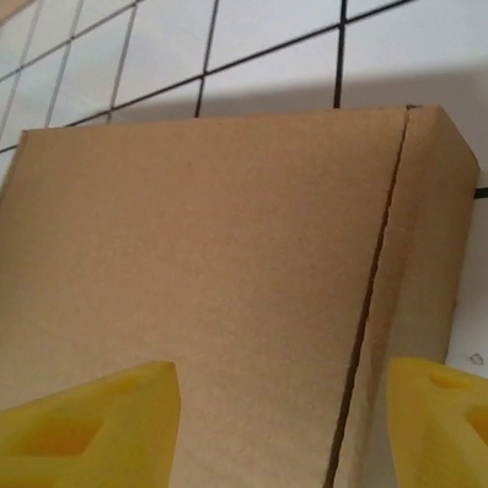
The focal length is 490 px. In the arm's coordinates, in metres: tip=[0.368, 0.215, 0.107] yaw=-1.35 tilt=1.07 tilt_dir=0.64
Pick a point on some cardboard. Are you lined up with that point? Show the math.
Cardboard: pixel (262, 253)
Where the gripper would land, going straight down: (383, 399)
Offset right in the image ≈ -0.036 m
Offset up in the image ≈ 0.048 m
Image right, in the arm's axes = (cos(yaw), sin(yaw)) = (cos(-1.35), sin(-1.35)) = (0.219, -0.976)
Image up, in the arm's axes = (-sin(yaw), cos(yaw)) = (0.976, 0.219)
Move = offset right * image right + offset up * image up = -0.036 * (0.219, -0.976) + 0.048 * (0.976, 0.219) = (0.039, 0.046) m
New position = tip + move = (0.368, 0.215) + (0.039, 0.046) = (0.407, 0.261) m
Distance to move = sqrt(0.039^2 + 0.046^2) = 0.060 m
Lined up (within 0.02 m)? 0.060 >= 0.02, so no
